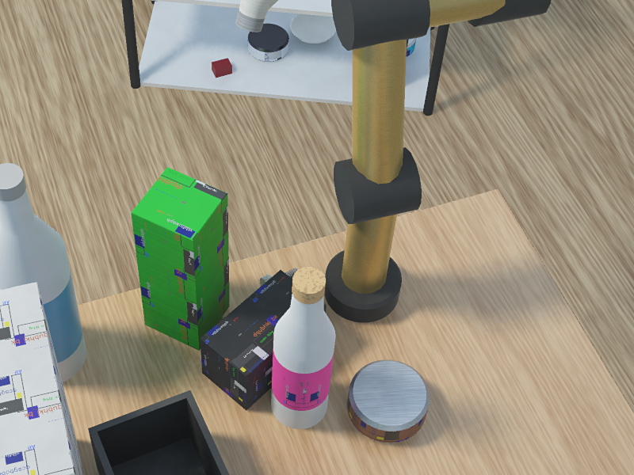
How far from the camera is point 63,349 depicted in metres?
1.192

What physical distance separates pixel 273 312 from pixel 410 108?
46.91 inches

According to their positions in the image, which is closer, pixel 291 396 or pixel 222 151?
pixel 291 396

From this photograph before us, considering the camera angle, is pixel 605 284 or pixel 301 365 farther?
pixel 605 284

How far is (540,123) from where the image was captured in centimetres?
233.9

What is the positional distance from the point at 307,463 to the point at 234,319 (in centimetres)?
16.7

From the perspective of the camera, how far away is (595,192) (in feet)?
7.338

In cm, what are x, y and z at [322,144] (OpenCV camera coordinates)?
(1.2, -18.3, 227.5)

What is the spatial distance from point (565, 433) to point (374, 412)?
0.687 ft

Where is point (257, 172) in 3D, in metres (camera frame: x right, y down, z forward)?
(-0.115, -0.124, 2.223)

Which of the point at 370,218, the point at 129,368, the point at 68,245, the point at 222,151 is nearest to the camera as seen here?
the point at 370,218

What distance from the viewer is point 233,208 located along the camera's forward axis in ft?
7.111

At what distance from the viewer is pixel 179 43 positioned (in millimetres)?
2409

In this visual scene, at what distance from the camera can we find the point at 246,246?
6.943 ft

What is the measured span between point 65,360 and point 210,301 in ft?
0.534

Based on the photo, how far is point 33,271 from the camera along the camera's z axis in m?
1.081

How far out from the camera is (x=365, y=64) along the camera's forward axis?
1056mm

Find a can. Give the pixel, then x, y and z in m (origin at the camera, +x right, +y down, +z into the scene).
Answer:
(387,400), at (0.074, 0.170, 1.204)
